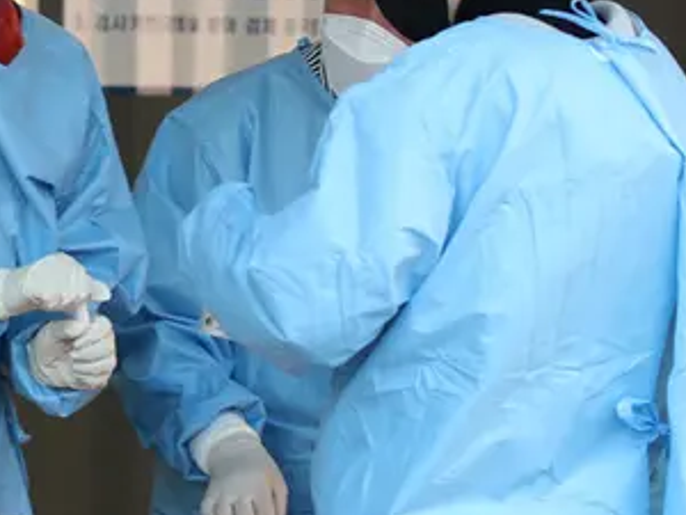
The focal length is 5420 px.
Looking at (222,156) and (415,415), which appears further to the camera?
(222,156)

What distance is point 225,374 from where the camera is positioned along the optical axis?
7944 mm

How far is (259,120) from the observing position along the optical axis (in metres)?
8.31

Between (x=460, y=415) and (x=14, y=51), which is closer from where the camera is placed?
(x=460, y=415)

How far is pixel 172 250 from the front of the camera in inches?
325

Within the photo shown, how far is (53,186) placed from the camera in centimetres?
786

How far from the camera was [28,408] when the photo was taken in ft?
35.9

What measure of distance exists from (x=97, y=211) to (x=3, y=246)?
248mm

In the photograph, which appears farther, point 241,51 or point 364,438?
point 241,51

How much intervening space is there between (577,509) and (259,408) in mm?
2062

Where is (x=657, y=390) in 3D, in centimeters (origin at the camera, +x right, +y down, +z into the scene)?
(35, 15, 601)

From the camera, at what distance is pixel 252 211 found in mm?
6008

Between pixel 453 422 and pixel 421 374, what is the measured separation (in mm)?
91

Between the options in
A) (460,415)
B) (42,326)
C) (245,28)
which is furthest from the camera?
(245,28)

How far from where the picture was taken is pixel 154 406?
26.3 ft

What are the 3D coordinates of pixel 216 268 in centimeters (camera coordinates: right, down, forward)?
(-14, 1, 590)

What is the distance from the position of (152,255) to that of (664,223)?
95.1 inches

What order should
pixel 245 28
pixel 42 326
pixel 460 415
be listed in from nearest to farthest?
pixel 460 415
pixel 42 326
pixel 245 28

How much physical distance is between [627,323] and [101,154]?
2.23 m

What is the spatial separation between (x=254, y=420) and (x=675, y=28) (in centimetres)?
378

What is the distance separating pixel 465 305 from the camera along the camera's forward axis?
578 cm

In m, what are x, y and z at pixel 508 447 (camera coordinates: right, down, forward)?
(0.18, 0.20, 5.79)

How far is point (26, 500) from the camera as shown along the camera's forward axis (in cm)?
810
